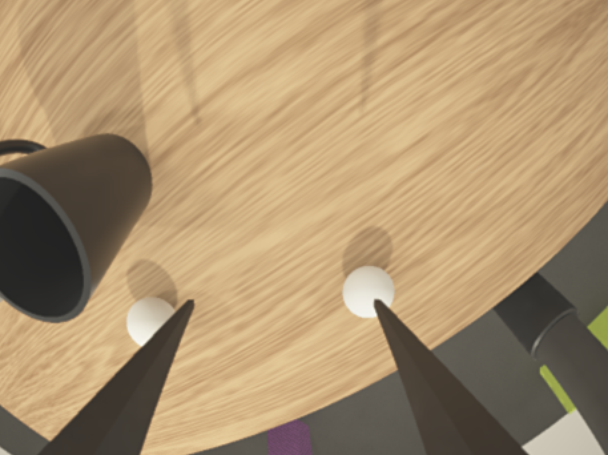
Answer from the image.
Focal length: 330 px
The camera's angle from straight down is 27 deg.
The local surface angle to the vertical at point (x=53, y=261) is 3 deg.
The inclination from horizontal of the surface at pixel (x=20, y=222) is 87 deg.
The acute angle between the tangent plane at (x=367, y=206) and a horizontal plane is 0 deg.
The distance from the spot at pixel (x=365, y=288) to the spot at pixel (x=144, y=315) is 16.4 cm.
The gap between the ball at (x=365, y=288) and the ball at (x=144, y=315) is 13.2 cm.
